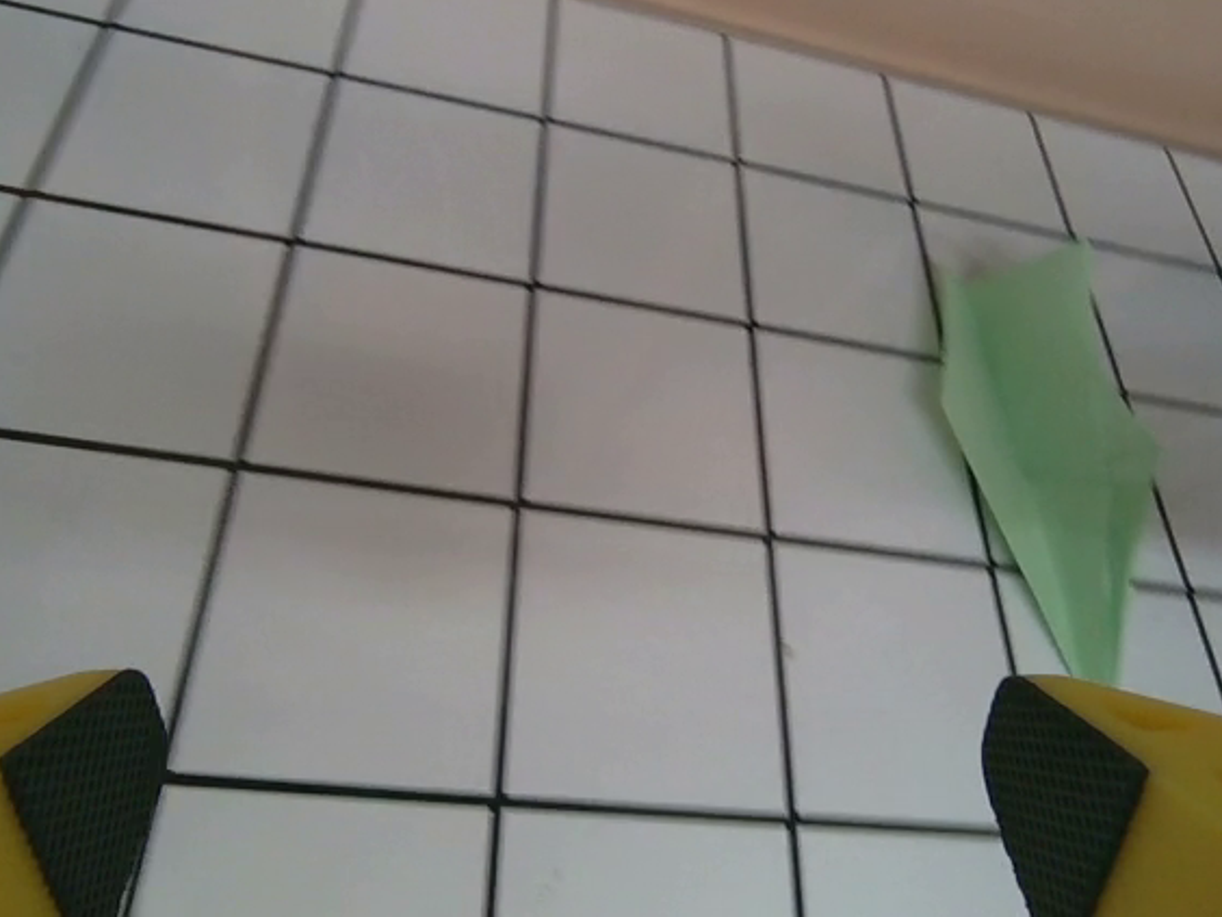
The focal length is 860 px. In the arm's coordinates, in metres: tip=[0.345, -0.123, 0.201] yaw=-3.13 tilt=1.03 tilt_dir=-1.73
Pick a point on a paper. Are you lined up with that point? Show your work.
Paper: pixel (1058, 451)
Spot straight below the gripper: (397, 839)
Error right in the image ≈ 0.282 m
Error up in the image ≈ 0.162 m
Image right, in the arm's axes = (cos(yaw), sin(yaw)) = (cos(-3.13), sin(-3.13)) = (-1.000, -0.012)
Image up, in the arm's axes = (-sin(yaw), cos(yaw)) = (0.012, -1.000)
Move = error right × image right + error up × image up = 0.282 × (-1.000, -0.012) + 0.162 × (0.012, -1.000) = (-0.280, -0.165) m
New position = tip + move = (0.345, -0.123) + (-0.280, -0.165) = (0.065, -0.288) m
Distance to move = √((-0.280)² + (-0.165)²) = 0.325 m
Lined up (within 0.02 m)? 0.325 ≥ 0.02, so no
